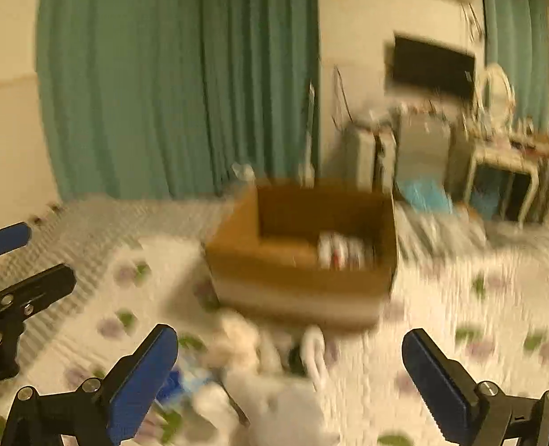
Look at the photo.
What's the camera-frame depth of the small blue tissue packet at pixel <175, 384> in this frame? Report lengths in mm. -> 239
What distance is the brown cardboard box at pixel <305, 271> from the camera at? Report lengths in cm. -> 27.7
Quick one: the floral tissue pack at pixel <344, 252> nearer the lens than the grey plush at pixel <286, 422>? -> no
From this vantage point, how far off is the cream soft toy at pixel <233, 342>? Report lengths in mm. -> 259
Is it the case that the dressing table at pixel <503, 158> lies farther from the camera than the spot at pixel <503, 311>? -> yes
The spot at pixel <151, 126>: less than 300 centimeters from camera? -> yes
